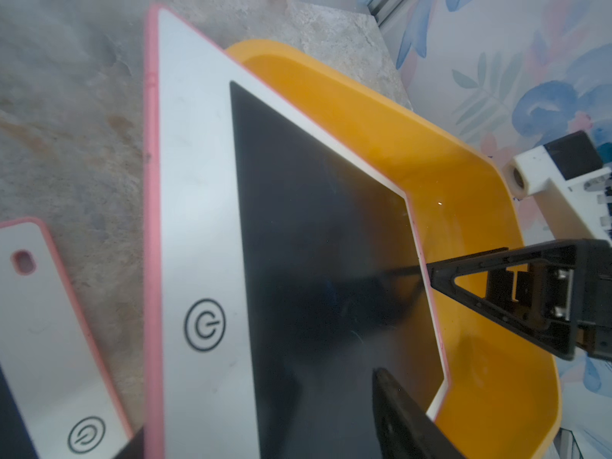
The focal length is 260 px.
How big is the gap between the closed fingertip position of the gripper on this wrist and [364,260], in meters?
0.077

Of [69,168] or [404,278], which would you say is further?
[404,278]

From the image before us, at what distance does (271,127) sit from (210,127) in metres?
0.033

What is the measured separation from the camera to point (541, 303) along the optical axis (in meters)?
0.172

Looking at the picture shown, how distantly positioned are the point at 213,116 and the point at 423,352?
201 mm

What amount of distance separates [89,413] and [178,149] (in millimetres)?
121

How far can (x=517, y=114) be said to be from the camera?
0.378 m

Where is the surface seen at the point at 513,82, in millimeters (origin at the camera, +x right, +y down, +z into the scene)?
(280, -186, 369)

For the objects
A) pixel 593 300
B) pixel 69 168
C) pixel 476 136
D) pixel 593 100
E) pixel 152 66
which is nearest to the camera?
pixel 152 66

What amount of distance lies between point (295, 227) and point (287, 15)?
25.8 cm

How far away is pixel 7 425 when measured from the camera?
0.302 feet

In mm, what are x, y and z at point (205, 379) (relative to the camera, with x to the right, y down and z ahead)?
(-24, 34, 60)

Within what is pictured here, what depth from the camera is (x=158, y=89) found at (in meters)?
0.068

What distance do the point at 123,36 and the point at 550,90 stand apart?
470 mm

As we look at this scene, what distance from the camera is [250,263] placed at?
0.269 feet

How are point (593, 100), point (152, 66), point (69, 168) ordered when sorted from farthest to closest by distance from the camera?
point (593, 100)
point (69, 168)
point (152, 66)

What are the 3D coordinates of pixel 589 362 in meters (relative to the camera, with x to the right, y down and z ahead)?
(0.433, 0.191, 0.419)

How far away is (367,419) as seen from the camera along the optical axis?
116mm

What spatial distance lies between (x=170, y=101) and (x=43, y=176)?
0.105m

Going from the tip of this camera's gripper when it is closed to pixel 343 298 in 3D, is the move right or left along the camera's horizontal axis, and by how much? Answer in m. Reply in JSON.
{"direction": "right", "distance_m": 0.023}

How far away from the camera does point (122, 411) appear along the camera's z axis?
11.4 centimetres

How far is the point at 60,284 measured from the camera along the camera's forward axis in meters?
0.111

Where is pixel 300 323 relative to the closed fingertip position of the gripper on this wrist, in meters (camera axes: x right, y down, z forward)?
(0.004, -0.019, 0.001)

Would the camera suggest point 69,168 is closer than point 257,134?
No

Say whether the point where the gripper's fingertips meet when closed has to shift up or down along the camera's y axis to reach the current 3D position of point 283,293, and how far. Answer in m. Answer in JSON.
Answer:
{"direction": "up", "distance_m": 0.031}

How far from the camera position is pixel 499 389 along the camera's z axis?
24.4cm

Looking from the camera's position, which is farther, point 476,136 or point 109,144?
point 476,136
